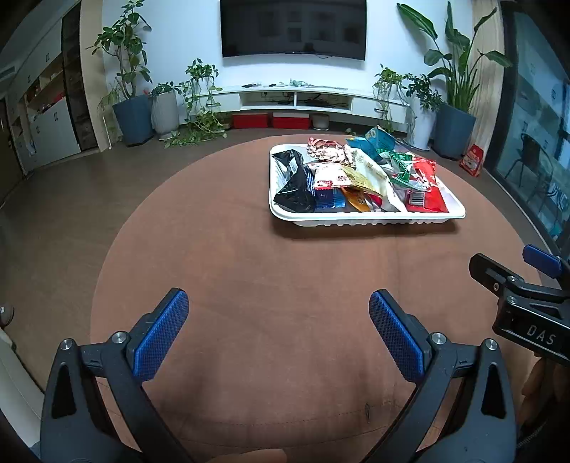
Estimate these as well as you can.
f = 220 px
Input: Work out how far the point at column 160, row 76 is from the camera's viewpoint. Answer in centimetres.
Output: The point at column 160, row 76 sits about 160.4 centimetres away.
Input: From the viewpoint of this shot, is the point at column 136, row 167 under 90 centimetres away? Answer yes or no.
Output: No.
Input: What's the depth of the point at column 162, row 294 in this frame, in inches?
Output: It's 7.4 inches away.
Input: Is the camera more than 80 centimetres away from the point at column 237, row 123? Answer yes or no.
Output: Yes.
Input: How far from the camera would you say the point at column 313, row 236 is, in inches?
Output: Looks like 9.6 inches.
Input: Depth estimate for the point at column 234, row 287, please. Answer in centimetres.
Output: Depth: 19.5 centimetres.
